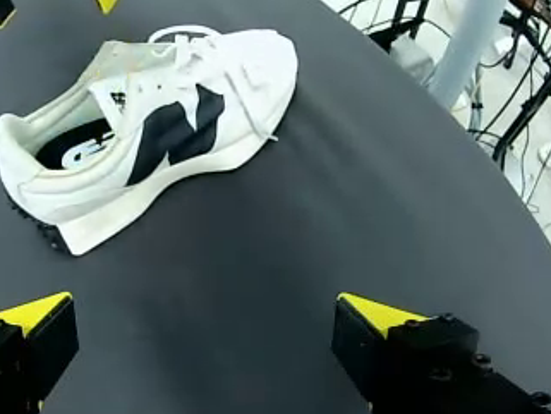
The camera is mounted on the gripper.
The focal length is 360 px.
What depth would a depth sensor at the camera report for the spot at (69, 24)?
[A] 40.3 cm [B] 24.2 cm
[A] 40.3 cm
How long would a straight line from the sneaker at (148, 129) to the spot at (284, 98) be?
[A] 13.4 cm [B] 46.3 cm [C] 24.9 cm
[A] 13.4 cm
I'm wondering how far the spot at (121, 62) is from the spot at (83, 261).
[A] 8.7 cm [B] 16.2 cm
[B] 16.2 cm
What's the range from the camera to the sneaker at (148, 129)?
[A] 15.6 cm [B] 10.5 cm [C] 23.2 cm
[C] 23.2 cm
How far is the spot at (282, 361) from where the picture was taken?
[A] 24.9 cm [B] 52.6 cm
[A] 24.9 cm
Please report the distance between the lens and the spot at (290, 78).
[A] 60.7 cm [B] 118.4 cm [C] 31.1 cm
[C] 31.1 cm
Estimate how far from the lens the spot at (121, 62) is.
[A] 23.1 cm [B] 36.5 cm
[A] 23.1 cm
I want to know how far the spot at (83, 261) is from the camera.
[A] 49.9 cm [B] 26.3 cm
[B] 26.3 cm
